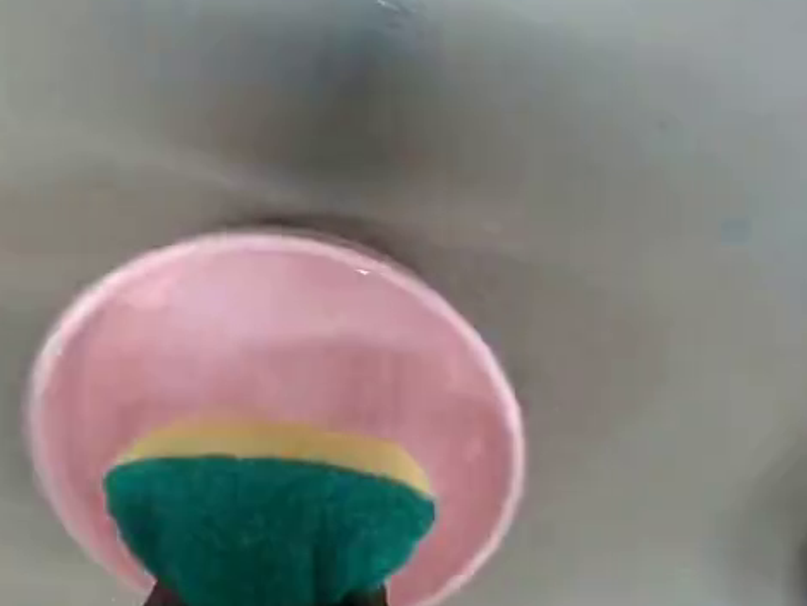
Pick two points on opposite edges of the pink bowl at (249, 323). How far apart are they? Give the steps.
Physical size ≈ 12.9 cm
Opposite edges: (29, 388), (522, 447)
Apparent size = sqrt((522 - 29)^2 + (447 - 388)^2) = 497 px
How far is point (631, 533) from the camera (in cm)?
25.4
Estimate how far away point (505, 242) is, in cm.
19.9
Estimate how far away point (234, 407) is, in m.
0.223
